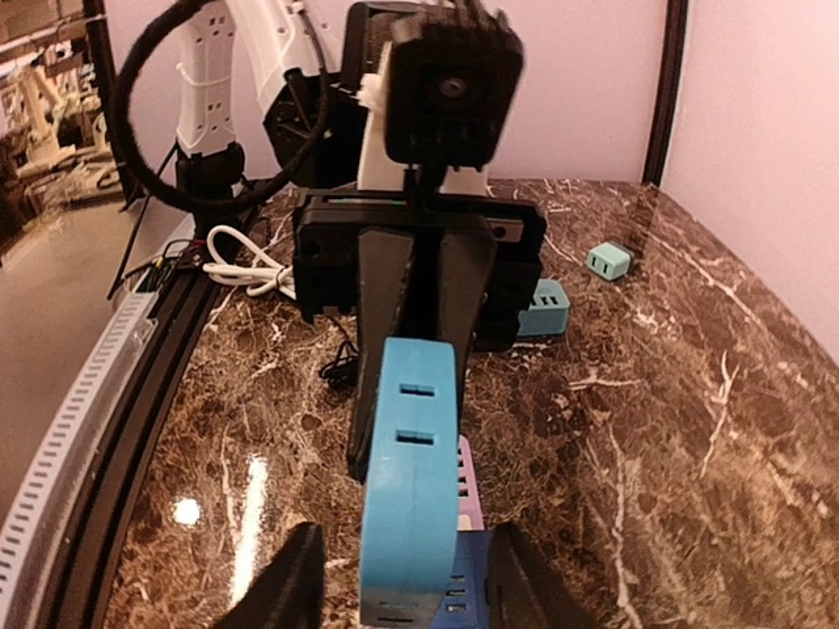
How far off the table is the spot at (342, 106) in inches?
8.7
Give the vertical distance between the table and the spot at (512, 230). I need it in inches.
7.4
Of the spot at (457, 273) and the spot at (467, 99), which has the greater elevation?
spot at (467, 99)
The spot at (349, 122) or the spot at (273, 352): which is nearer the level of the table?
spot at (273, 352)
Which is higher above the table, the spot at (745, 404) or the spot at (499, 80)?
spot at (499, 80)
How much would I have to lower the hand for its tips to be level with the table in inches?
6.8
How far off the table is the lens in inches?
10.7
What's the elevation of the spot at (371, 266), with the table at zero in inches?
7.7
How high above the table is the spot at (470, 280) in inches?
7.5
